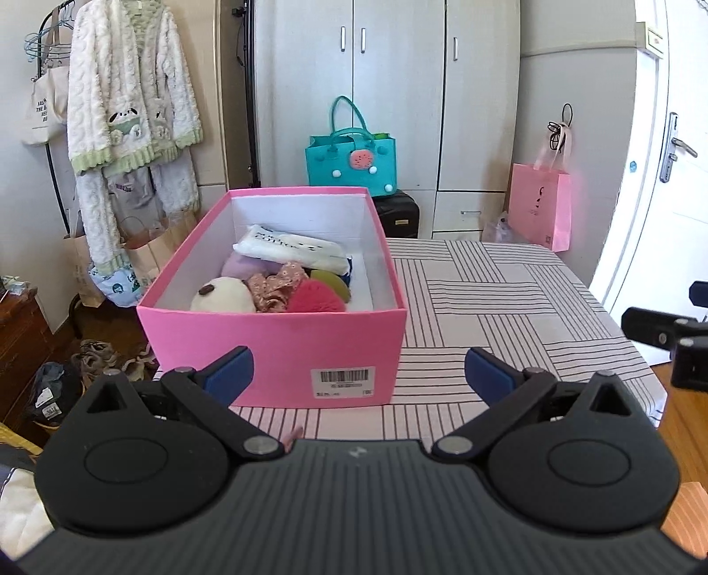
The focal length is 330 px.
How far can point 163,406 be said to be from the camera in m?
0.07

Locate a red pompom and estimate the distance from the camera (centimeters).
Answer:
(317,301), 32.9 centimeters

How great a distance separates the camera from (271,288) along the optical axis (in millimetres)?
337

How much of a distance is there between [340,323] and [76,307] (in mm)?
1533

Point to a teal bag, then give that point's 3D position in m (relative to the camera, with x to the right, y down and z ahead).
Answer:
[352,166], at (-0.010, -0.328, 0.979)

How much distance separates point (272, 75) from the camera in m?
0.95

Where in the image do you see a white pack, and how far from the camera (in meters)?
(292, 252), 0.373 meters

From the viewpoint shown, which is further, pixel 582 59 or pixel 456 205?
pixel 456 205

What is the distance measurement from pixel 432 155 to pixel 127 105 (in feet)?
3.50

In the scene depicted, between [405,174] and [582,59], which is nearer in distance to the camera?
[582,59]

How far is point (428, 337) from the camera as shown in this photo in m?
0.34

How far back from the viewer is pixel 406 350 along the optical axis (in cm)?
32.6

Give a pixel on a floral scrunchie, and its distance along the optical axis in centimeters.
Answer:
(277, 283), 33.7 centimeters

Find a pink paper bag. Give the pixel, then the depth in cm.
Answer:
[538, 206], 96.3 cm

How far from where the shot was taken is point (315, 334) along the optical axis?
0.21 m

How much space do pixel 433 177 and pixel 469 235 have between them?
12.66 inches

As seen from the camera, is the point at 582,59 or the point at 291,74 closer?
the point at 582,59

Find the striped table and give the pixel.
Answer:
(509, 310)

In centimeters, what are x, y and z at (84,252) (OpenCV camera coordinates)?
(-103.8, -8.1, 94.7)

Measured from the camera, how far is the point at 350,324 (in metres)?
0.21

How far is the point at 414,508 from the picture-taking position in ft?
0.13

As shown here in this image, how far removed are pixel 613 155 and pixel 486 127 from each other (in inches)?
22.87

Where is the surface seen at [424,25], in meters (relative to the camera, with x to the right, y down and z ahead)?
(0.242, -0.879, 0.908)
